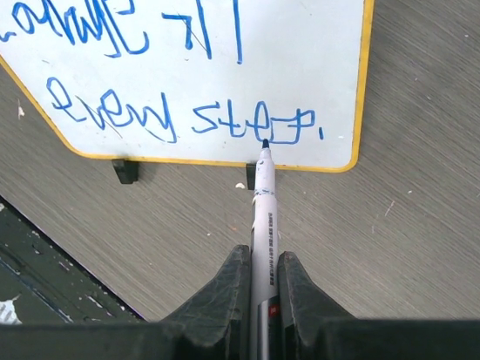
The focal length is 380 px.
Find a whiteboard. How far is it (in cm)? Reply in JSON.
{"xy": [172, 79], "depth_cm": 29.4}
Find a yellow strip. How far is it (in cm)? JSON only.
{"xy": [347, 167], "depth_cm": 35.7}
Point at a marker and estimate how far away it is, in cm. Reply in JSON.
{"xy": [264, 352], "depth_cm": 10.3}
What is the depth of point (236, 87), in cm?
29.4
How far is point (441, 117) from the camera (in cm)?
35.8
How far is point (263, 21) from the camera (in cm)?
24.6
